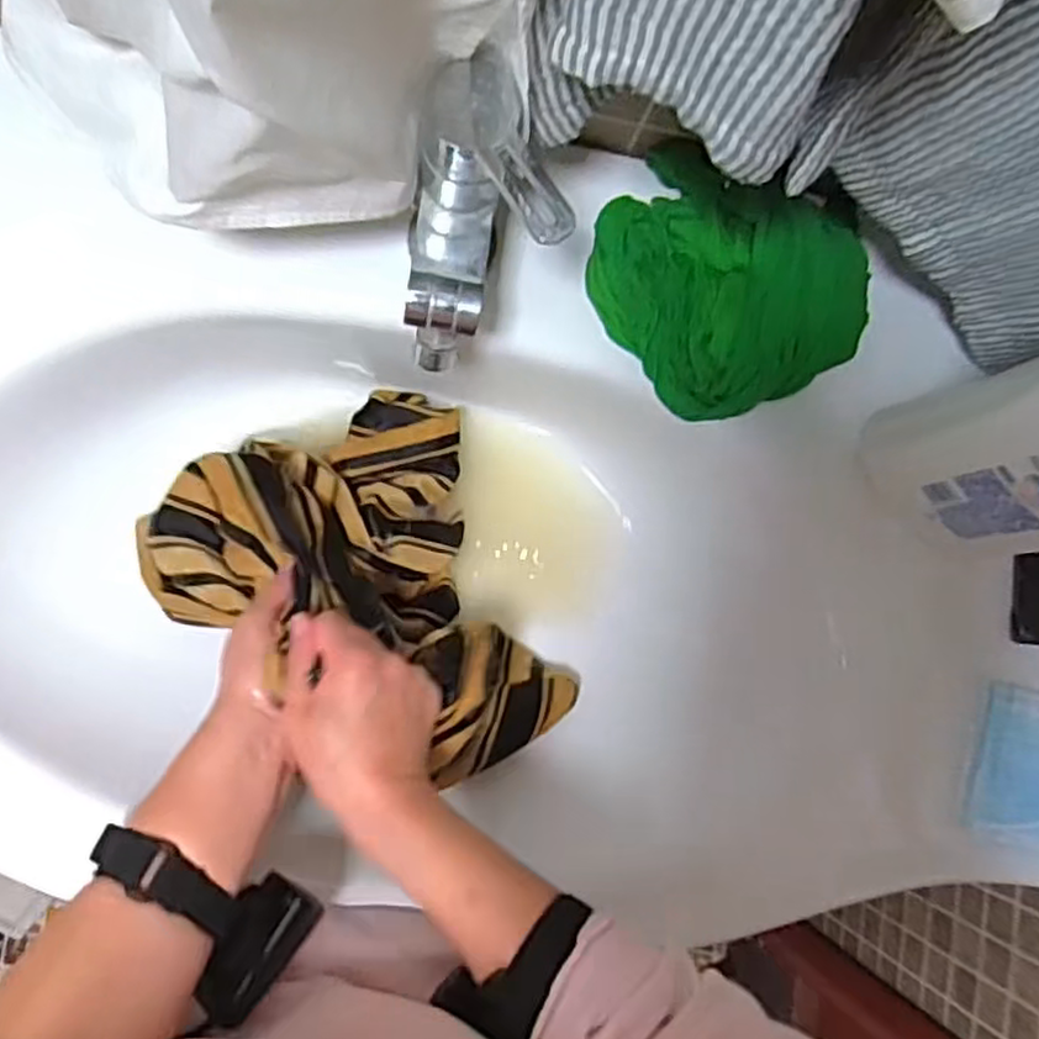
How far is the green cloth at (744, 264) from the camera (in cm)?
49.8
